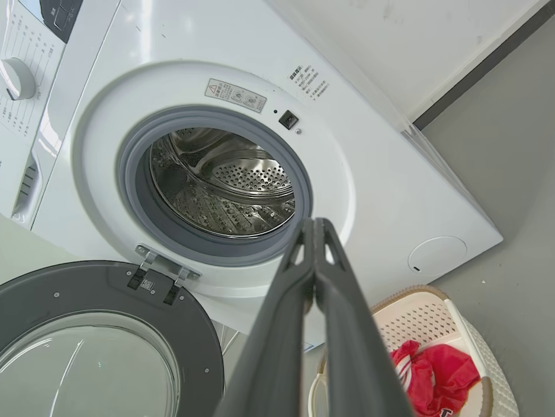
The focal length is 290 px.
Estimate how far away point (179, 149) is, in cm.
89.4
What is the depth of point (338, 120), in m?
0.415
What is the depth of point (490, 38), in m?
0.861
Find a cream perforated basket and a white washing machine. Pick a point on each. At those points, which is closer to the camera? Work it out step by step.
Cream perforated basket: pixel (418, 316), depth ~ 55.2 cm
White washing machine: pixel (160, 104), depth ~ 42.4 cm
Depths: 42.4 < 55.2
Closer to the camera: white washing machine
